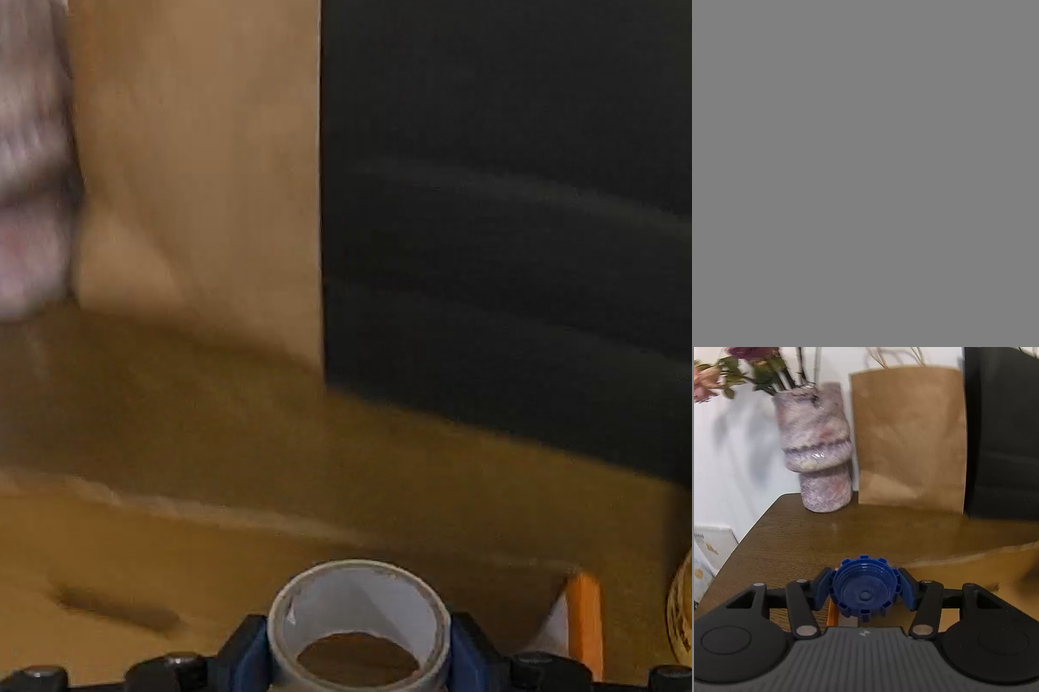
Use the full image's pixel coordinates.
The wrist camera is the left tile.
Tell me the distance between the camera and the spot at pixel (50,117). Report lengths in centimeters.

38

What is the distance between the black paper bag @ (634,133) and the spot at pixel (495,365), measured point to point? Report lengths in centimeters.

13

Is the spot at pixel (654,367) set back farther from the camera than the black paper bag @ (634,133)? Reply YES or NO.

YES

I'm wondering how far the spot at pixel (74,105) is from the spot at pixel (654,367). Report lengths in centimeters.

39

